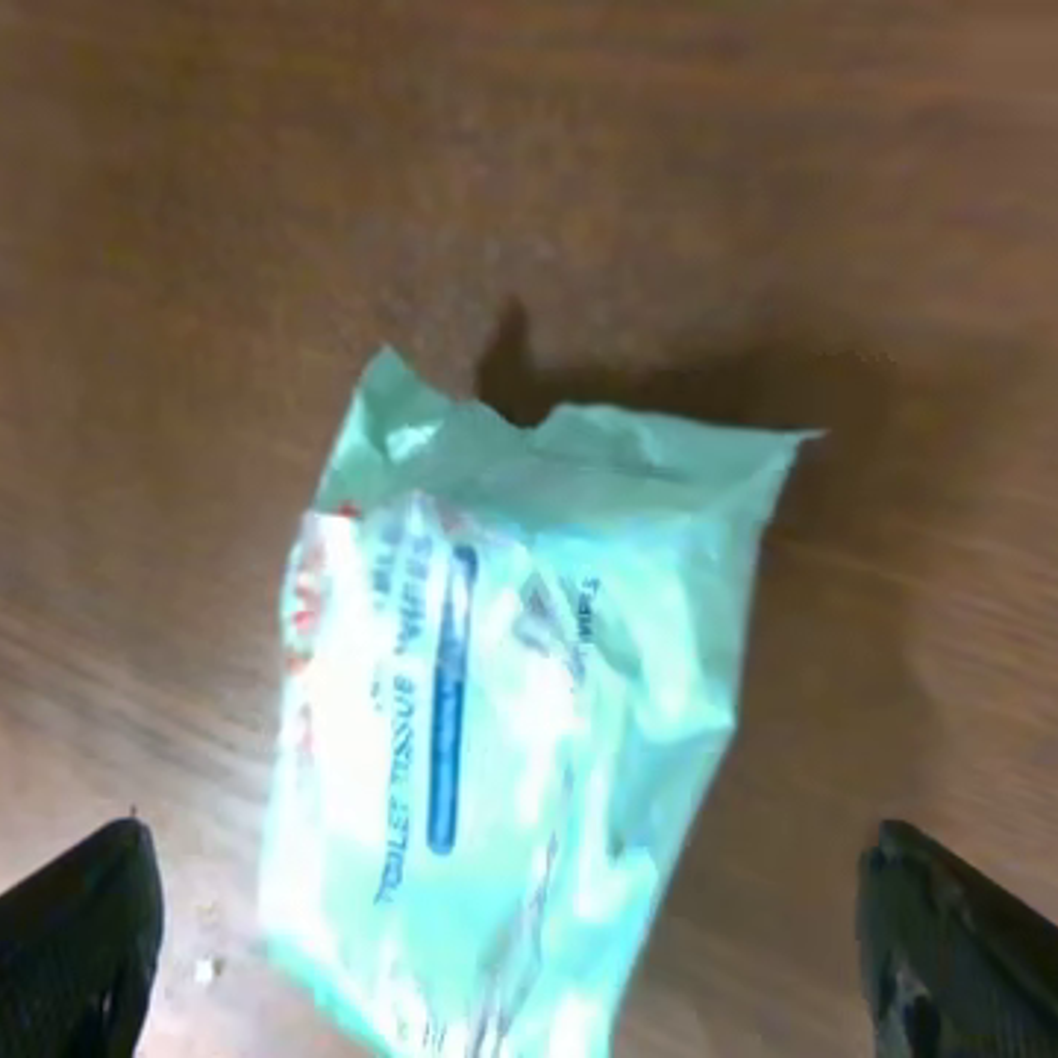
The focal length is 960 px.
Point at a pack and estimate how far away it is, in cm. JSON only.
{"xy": [518, 721], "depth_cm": 13.4}
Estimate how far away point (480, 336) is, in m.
0.171
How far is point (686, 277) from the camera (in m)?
0.151
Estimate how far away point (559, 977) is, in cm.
13.9
